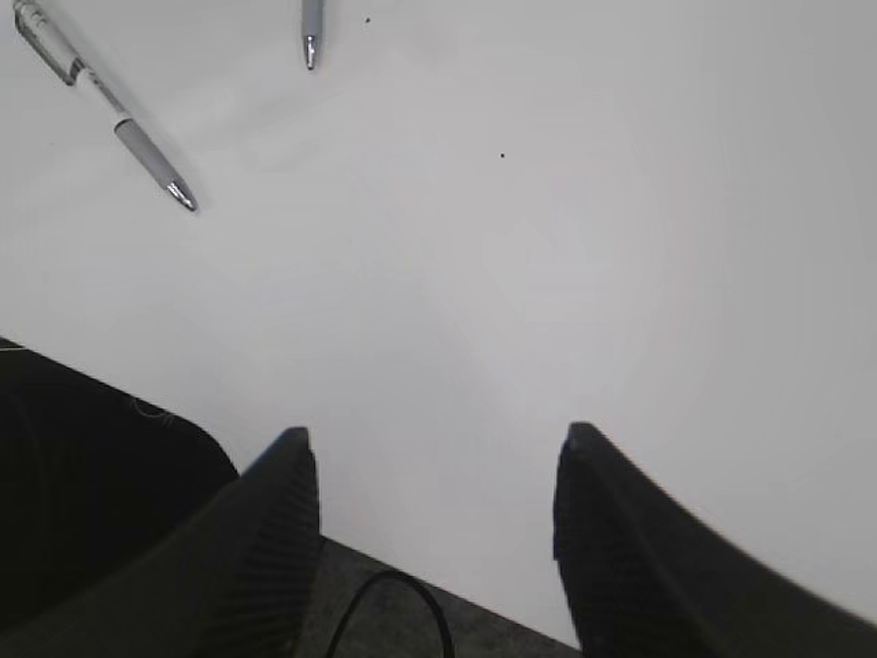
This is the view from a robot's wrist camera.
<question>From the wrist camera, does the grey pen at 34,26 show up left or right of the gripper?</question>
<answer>Left.</answer>
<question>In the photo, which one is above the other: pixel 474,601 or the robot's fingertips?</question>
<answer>The robot's fingertips.</answer>
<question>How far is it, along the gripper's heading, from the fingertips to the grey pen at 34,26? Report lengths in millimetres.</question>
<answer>Around 284 mm.</answer>
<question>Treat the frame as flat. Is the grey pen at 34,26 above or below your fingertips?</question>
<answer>Above.</answer>
